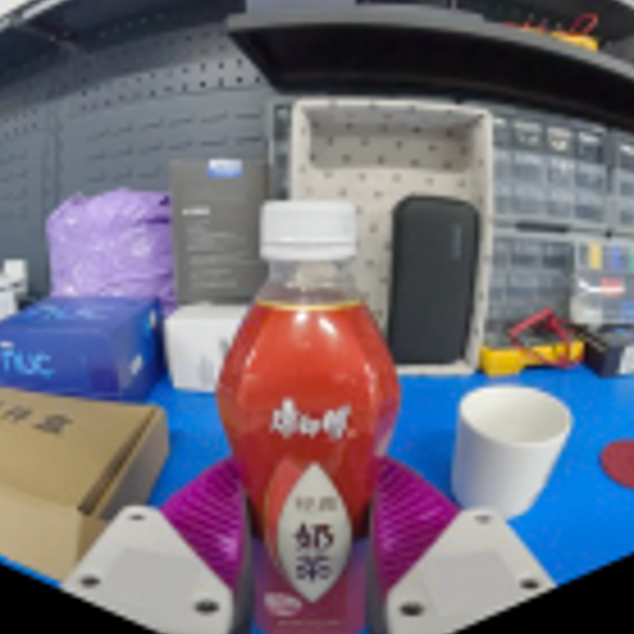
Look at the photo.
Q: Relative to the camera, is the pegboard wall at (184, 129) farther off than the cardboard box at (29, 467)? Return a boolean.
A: True
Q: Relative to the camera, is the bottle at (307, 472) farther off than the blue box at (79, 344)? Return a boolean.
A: False
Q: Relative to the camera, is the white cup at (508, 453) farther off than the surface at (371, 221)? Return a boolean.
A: False
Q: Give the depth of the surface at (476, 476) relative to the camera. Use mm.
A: Maybe 245 mm.
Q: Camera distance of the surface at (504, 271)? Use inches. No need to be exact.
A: About 22 in.
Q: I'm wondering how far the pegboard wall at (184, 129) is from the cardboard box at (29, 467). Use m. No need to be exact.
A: Just about 0.68 m.
